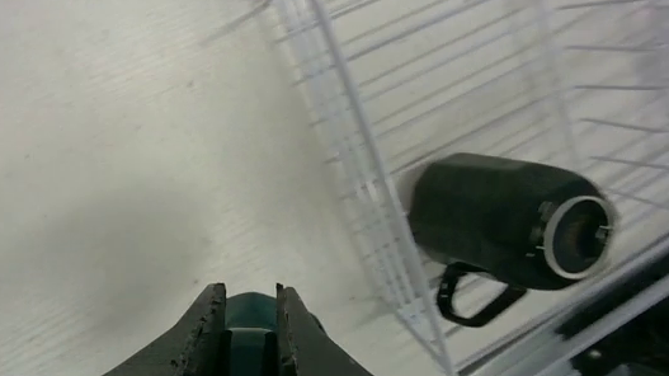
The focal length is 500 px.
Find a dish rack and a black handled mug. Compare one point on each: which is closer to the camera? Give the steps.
Dish rack: at (514, 42), depth ≈ 39.0 cm
Black handled mug: at (526, 225), depth ≈ 26.8 cm
Compare the depths: 26.8 < 39.0
Closer to the camera: black handled mug
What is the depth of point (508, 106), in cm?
39.9
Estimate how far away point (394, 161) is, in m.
0.378
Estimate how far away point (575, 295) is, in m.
0.457
